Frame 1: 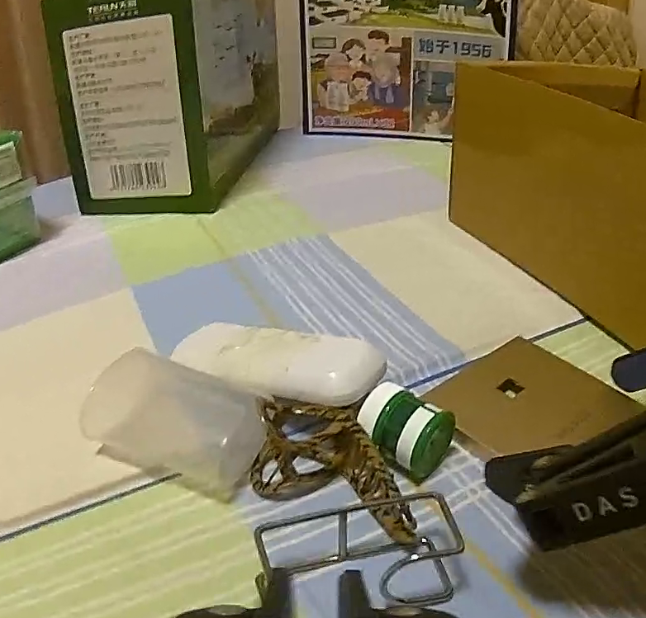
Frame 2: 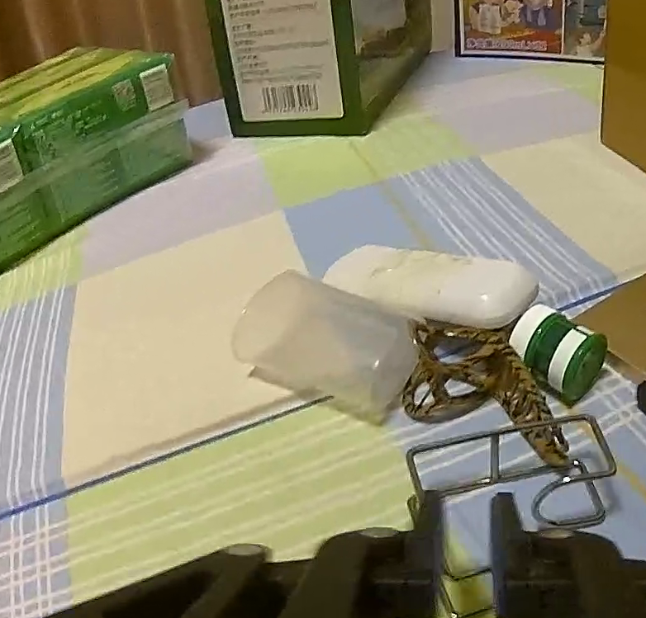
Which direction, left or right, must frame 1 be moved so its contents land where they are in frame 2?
Right.
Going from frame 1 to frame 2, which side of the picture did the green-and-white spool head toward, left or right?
Right.
